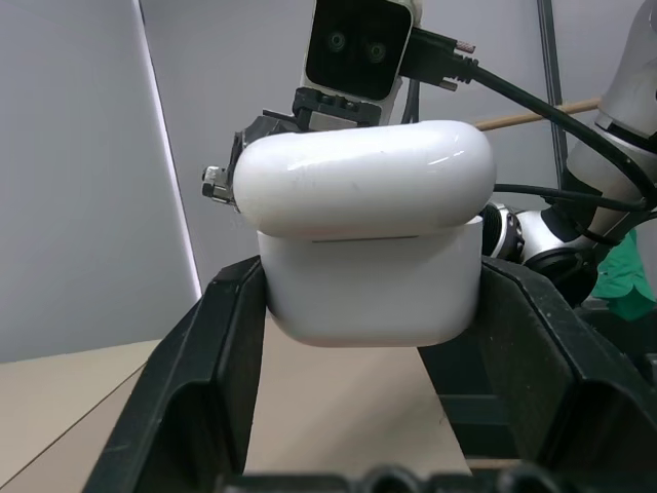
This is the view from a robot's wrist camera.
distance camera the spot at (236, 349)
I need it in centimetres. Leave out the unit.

6.8

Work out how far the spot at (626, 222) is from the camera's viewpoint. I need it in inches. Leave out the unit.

10.6

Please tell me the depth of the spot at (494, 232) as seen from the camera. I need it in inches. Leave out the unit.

11.4

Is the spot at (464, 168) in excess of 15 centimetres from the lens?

No

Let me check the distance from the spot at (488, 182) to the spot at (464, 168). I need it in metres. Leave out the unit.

0.006

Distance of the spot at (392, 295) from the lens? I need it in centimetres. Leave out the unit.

8.8

